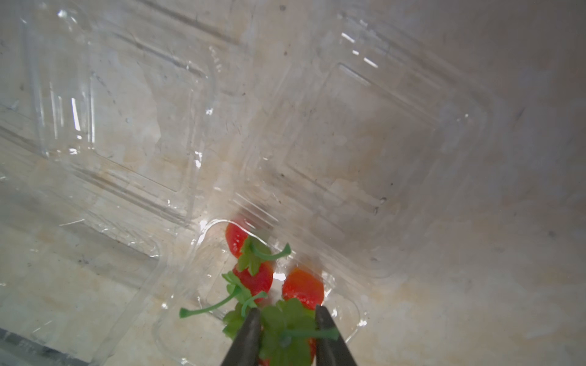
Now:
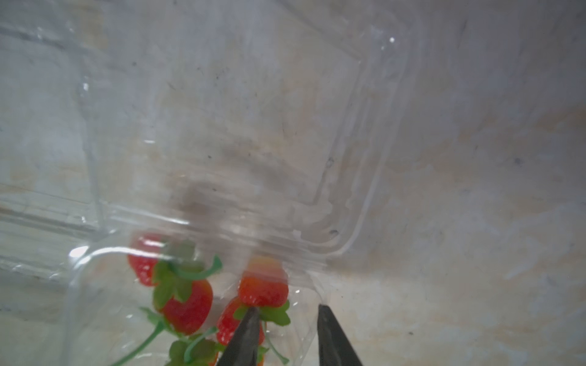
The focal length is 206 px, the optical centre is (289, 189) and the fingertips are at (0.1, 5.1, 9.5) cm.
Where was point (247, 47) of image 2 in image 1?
[335, 97]
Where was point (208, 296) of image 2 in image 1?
[269, 278]
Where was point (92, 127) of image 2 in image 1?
[198, 133]
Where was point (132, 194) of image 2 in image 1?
[213, 190]
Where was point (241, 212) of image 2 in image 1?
[300, 225]
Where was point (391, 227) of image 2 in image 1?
[425, 267]
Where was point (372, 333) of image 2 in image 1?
[389, 358]
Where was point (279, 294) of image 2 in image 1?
[316, 296]
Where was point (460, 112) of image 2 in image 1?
[508, 183]
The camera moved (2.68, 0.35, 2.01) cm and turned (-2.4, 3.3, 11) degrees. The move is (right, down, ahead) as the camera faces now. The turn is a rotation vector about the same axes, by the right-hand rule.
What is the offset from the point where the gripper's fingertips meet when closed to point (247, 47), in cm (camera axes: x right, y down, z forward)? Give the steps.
Match in image 1: (335, 97)
Lens distortion: small
With the camera's turn undone = (335, 97) rotated by (2.4, -3.3, -11) degrees = (304, 81)
Disparity in x = 304 − 247 = 57 px
Pixels from centre = 304 − 289 = 15 px
Depth = (focal length × move right − pixels from centre × move ahead) / disparity = (206 × 2.68 − 15 × 2.01) / 57 = (552.08 − 30.15) / 57 = 521.93 / 57 = 9.2 cm
Right of the camera ≈ -1.9 cm
Down from the camera ≈ -5.9 cm
From the fingertips = (right, down, depth) − fingertips = (-1.9, -5.9, 9.2) − (0.1, 5.1, 9.5) = (-2.0, -11.0, -0.3) cm
Would the fingertips close on that exact spot? no
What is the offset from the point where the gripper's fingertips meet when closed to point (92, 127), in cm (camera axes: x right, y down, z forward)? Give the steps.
Match in image 1: (198, 133)
Lens distortion: small
With the camera's turn undone = (198, 133) rotated by (2.4, -3.3, -11) degrees = (172, 142)
Disparity in x = 172 − 92 = 80 px
Pixels from centre = 172 − 289 = -117 px
Depth = (focal length × move right − pixels from centre × move ahead) / disparity = (206 × 2.68 − (-117) × 2.01) / 80 = (552.08 − (-235.17)) / 80 = 787.25 / 80 = 9.8 cm
Right of the camera ≈ -9.5 cm
Down from the camera ≈ -2.8 cm
From the fingertips = (right, down, depth) − fingertips = (-9.5, -2.8, 9.8) − (0.1, 5.1, 9.5) = (-9.6, -7.9, 0.3) cm
Would the fingertips close on that exact spot? no
